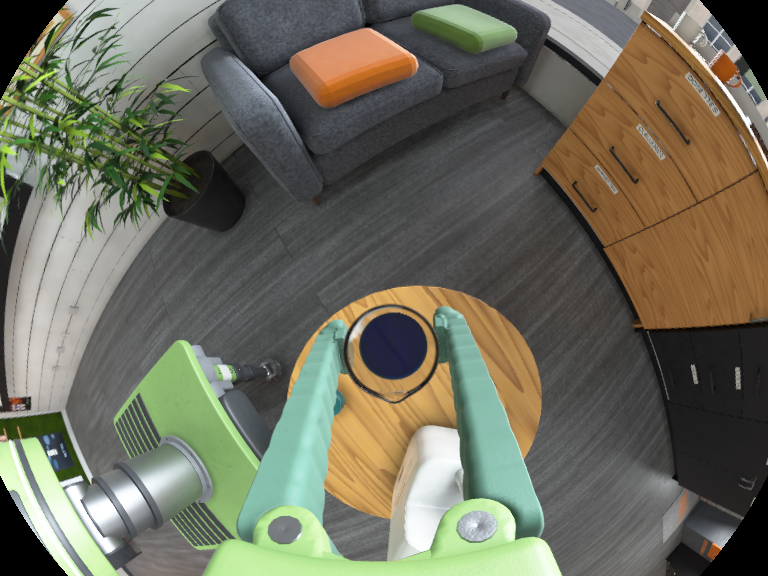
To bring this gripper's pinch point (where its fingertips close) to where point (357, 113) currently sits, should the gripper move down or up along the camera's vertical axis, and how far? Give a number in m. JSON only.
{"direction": "up", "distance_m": 0.531}

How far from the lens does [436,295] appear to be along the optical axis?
43.0 cm

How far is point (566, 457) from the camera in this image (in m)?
0.78

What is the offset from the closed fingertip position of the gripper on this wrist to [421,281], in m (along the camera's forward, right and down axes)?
(0.709, 0.130, -0.068)

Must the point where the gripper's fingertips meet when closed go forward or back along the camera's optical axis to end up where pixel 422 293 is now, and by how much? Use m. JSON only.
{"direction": "forward", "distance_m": 0.203}

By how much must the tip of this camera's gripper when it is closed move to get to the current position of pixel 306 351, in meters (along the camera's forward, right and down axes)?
(0.203, -0.144, 0.069)

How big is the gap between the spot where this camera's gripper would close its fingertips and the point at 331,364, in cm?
7.9

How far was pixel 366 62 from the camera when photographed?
50.3 centimetres

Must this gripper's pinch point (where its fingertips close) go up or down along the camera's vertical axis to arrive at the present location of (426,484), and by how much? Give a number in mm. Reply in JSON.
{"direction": "down", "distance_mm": 204}

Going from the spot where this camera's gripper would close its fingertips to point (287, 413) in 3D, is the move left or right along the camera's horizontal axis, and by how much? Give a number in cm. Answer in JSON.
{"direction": "left", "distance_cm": 5.1}

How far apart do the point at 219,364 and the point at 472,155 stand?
1251 millimetres

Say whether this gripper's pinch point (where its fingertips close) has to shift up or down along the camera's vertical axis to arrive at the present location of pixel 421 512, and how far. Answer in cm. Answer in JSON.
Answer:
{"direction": "down", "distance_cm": 22.8}

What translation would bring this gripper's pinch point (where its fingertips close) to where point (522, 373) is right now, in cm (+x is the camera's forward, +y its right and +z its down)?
(16.9, 24.1, 10.9)

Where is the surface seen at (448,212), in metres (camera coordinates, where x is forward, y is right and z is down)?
(0.968, 0.255, -0.299)

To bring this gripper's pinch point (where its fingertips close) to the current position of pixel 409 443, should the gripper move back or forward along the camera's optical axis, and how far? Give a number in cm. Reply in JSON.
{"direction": "forward", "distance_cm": 16.0}

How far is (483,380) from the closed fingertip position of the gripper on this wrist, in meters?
0.13

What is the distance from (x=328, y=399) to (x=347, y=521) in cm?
120.6

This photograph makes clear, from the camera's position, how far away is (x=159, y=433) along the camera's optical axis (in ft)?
1.36

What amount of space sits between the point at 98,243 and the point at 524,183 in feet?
7.33

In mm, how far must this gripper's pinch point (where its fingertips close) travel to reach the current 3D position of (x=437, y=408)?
252
